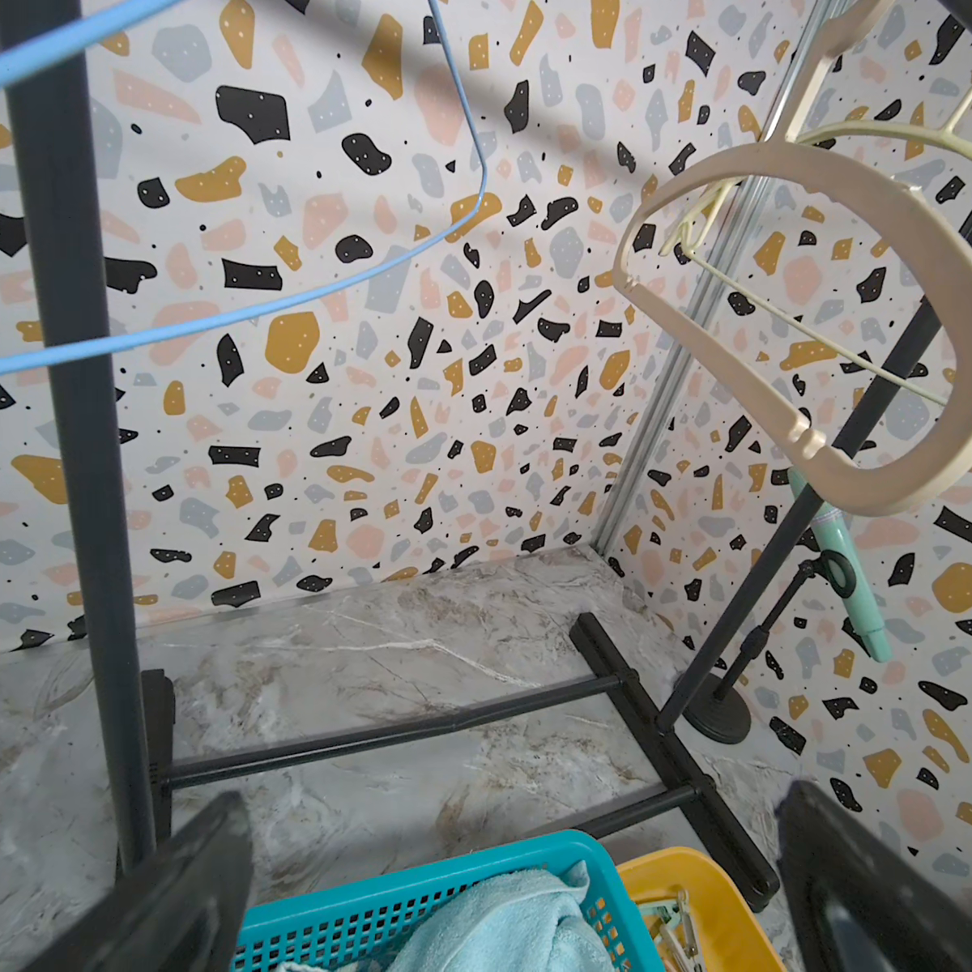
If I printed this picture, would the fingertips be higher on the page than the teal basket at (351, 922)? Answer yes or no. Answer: Yes.
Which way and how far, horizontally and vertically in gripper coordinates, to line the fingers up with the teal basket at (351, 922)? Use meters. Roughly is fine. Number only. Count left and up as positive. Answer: (0.12, -0.34)
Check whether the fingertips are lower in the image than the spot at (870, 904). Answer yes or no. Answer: No.
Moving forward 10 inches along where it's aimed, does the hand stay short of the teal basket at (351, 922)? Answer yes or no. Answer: No.
